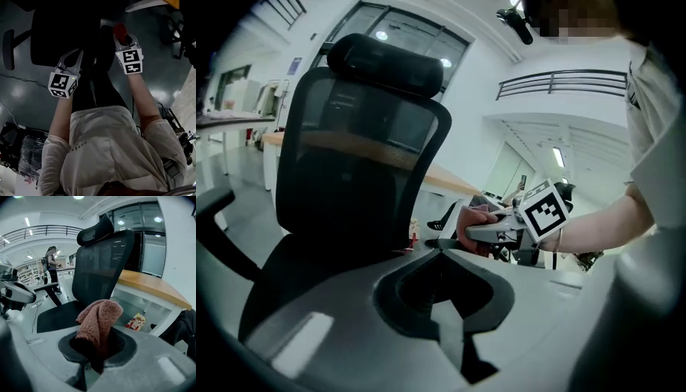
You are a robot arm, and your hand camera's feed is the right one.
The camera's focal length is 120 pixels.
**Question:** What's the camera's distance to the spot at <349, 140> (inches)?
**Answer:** 9.5in from the camera.

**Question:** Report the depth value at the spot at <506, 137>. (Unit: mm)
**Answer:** Depth: 3259mm.

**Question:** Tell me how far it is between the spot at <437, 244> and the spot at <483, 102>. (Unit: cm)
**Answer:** About 358.2cm apart.

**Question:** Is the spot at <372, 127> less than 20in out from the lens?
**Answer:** yes

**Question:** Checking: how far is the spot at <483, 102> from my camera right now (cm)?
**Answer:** I'd estimate 251.5cm.

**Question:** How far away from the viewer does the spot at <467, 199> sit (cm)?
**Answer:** Somewhere near 59.8cm.

